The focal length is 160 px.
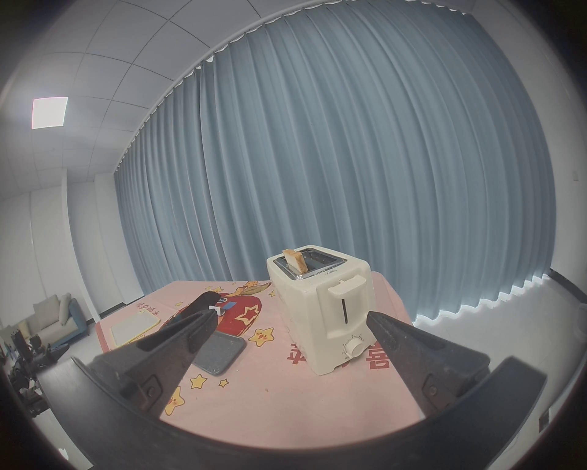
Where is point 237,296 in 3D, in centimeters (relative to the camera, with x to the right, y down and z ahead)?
(-20.6, 22.6, 54.6)

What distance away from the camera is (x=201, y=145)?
116.8 centimetres

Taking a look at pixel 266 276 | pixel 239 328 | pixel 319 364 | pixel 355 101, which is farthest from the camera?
pixel 266 276

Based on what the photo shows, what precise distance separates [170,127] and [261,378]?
7.259 feet

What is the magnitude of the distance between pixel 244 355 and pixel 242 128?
1317 mm

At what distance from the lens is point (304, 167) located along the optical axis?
96.1 cm

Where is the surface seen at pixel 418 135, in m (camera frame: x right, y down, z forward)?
(0.766, -0.610, 0.716)

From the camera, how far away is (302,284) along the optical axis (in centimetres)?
20.5

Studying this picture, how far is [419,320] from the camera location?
93.0cm

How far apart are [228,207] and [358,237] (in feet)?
3.316

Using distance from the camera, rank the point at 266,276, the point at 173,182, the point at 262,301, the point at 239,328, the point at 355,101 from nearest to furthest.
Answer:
1. the point at 239,328
2. the point at 262,301
3. the point at 355,101
4. the point at 266,276
5. the point at 173,182

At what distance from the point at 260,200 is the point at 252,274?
61.4 centimetres

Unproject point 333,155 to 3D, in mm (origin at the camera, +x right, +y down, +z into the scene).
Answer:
(247, -481, 893)

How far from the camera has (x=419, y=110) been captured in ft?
2.160

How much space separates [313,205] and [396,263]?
0.683 meters

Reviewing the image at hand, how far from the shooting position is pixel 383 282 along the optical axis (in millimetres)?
424

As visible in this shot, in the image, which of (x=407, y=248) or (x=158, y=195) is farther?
(x=158, y=195)

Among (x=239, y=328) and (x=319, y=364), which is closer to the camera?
(x=319, y=364)

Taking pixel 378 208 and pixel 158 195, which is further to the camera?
pixel 158 195

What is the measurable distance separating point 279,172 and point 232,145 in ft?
1.593

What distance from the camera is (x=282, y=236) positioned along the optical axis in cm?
112.7

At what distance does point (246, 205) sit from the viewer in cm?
119.9

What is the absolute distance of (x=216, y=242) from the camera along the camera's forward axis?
131.7cm
